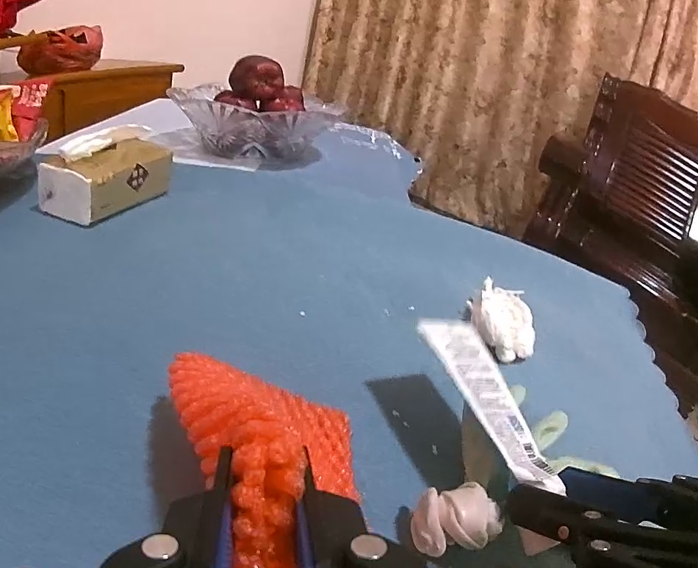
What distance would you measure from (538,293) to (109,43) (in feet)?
5.536

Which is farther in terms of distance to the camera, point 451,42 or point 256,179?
point 451,42

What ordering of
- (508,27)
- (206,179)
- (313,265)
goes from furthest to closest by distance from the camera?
1. (508,27)
2. (206,179)
3. (313,265)

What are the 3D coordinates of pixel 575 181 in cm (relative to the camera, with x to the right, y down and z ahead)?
(70.4, -33.1, 124.7)

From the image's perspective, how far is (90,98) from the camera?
106.5 cm

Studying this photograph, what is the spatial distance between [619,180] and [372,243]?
64.49 inches

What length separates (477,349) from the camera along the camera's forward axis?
0.794 feet

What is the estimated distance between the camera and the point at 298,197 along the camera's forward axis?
1.666 ft

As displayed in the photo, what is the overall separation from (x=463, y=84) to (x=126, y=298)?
216.2 cm

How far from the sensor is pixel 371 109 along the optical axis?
91.79 inches

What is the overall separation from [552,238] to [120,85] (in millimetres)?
1357

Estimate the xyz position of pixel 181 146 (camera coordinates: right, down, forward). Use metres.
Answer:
(-0.246, -0.218, 0.643)

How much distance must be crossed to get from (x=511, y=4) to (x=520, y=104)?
51.5 centimetres

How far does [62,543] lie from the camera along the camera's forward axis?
0.136 m

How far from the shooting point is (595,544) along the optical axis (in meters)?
0.112

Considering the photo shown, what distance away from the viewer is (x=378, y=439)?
0.234 m

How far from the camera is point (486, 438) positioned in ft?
0.663

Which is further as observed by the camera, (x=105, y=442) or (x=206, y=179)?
(x=206, y=179)

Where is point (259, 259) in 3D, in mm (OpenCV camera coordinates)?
(-74, -21, 374)

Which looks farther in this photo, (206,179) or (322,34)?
(322,34)

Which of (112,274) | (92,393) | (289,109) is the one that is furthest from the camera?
(289,109)

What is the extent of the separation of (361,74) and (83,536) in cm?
248.7

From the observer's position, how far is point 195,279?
1.073 feet
